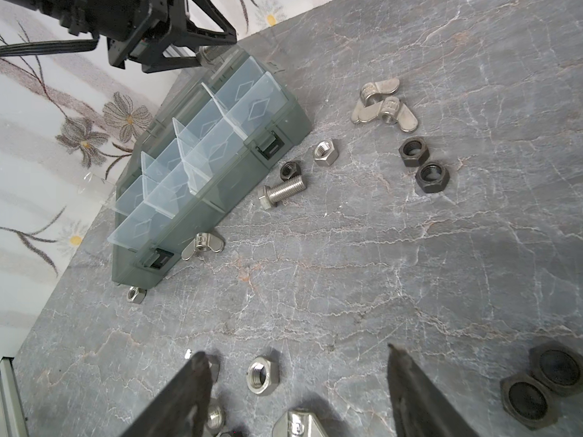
Suppose a sheet of paper hides the photo's right half. Would most of the small black nut @ (x=433, y=176) be hidden?
yes
If the photo is trimmed a little at a time from the bottom, which of the small black nut @ (x=433, y=176) or the silver nut @ (x=264, y=369) gets cut off first?
the silver nut
Moving rightward in the image from the small black nut @ (x=433, y=176), is the gripper heading away from or toward the silver nut @ (x=264, y=369)?
away from
